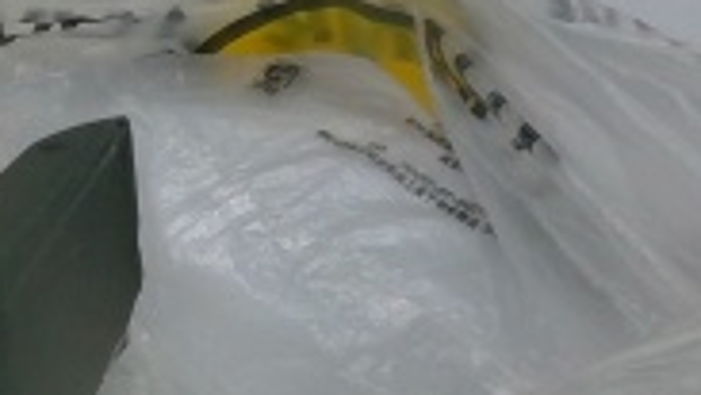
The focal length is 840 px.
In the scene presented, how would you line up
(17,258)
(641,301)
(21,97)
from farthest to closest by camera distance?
(21,97) > (641,301) > (17,258)

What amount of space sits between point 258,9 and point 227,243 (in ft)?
0.269

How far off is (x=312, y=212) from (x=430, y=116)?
5.1cm

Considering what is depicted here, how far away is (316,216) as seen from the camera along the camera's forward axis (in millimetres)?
225

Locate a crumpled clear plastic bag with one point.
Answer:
(316, 232)

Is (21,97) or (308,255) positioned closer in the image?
(308,255)

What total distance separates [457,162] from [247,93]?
0.241 ft

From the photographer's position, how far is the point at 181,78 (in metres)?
0.268

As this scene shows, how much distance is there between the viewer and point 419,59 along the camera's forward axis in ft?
0.809

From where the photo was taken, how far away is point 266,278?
0.212 meters

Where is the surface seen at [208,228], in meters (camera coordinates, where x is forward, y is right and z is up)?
(0.225, -0.038, -0.008)

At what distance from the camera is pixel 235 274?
0.702 ft

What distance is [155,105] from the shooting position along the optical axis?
0.851ft

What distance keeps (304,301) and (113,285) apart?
116mm

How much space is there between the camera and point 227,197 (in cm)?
23.3

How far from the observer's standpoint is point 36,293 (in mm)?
73

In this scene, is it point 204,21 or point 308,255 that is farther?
point 204,21

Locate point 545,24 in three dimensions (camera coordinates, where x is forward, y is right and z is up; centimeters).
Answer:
(20.5, 4.9, 4.3)
